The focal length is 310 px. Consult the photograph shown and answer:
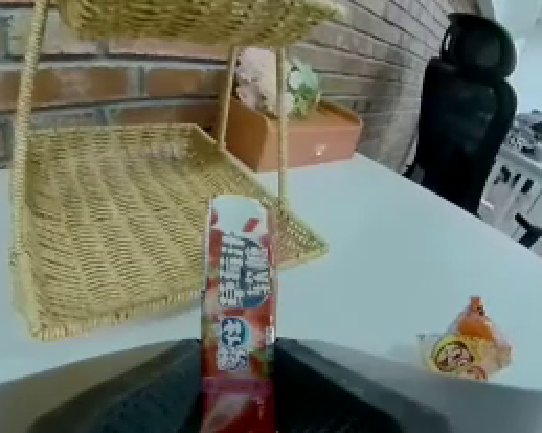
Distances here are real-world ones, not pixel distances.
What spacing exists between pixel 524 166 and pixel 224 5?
5.895 ft

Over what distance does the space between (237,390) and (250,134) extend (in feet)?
1.312

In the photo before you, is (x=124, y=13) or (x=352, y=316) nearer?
(x=124, y=13)

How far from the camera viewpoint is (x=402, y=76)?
113.7 centimetres

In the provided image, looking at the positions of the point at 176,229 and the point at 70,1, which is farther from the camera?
the point at 176,229

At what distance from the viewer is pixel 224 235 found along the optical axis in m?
0.118

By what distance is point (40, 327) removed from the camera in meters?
0.132

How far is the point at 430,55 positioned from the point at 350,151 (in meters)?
1.083

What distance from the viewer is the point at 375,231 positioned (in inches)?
16.27

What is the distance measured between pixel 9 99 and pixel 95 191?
160 millimetres

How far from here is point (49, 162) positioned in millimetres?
283

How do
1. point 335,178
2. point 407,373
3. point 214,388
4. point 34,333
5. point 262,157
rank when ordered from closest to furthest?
point 407,373, point 214,388, point 34,333, point 262,157, point 335,178

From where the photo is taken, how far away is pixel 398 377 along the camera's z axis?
7.6 centimetres

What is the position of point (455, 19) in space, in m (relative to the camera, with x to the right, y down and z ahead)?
(0.585, -0.589, 0.813)

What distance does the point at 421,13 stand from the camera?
1.001 metres

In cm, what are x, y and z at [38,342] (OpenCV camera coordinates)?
(-15.5, 9.0, 17.5)

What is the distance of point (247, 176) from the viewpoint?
1.067 ft

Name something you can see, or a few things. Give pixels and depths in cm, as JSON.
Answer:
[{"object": "two-tier wicker basket", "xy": [151, 210], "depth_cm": 29.2}, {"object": "orange snack bag", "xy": [469, 344], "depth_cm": 21.6}, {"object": "long red snack stick packet", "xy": [239, 314], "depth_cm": 10.8}]
